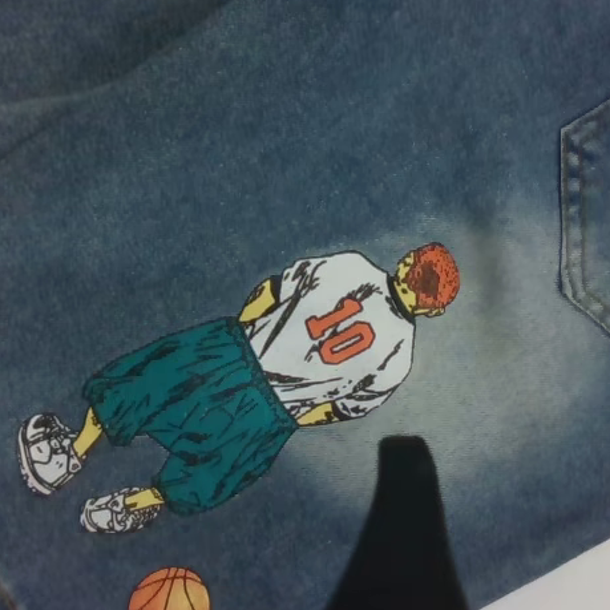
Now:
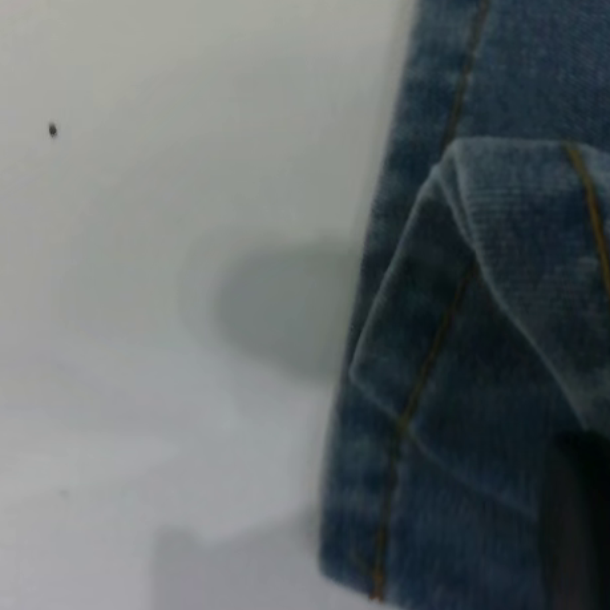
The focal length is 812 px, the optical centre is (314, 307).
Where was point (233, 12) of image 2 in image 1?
out of view
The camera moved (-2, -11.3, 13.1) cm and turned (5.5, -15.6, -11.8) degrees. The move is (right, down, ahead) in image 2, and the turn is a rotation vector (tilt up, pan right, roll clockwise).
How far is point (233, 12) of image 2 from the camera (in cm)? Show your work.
In image 1: out of view, so can't triangulate
Depth ≈ 19.3 cm
